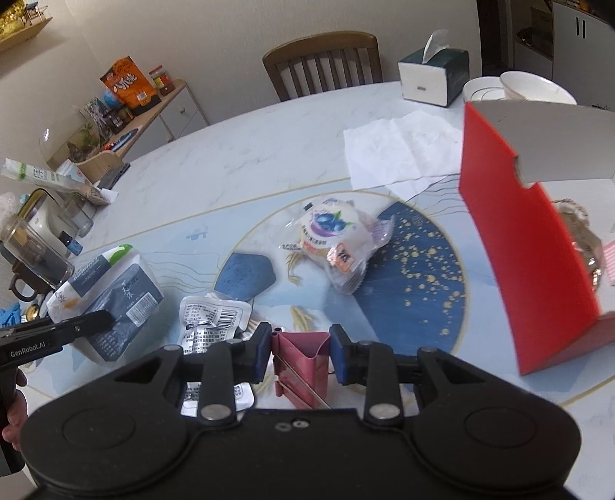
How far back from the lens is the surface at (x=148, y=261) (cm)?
approximately 36.5 cm

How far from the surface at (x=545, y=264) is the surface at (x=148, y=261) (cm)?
approximately 43.5 cm

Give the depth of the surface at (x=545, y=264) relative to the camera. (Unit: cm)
approximately 12.7 cm

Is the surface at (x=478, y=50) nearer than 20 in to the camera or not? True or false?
false

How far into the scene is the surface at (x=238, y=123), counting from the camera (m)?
approximately 0.537 m

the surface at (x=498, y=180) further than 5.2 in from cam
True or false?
true

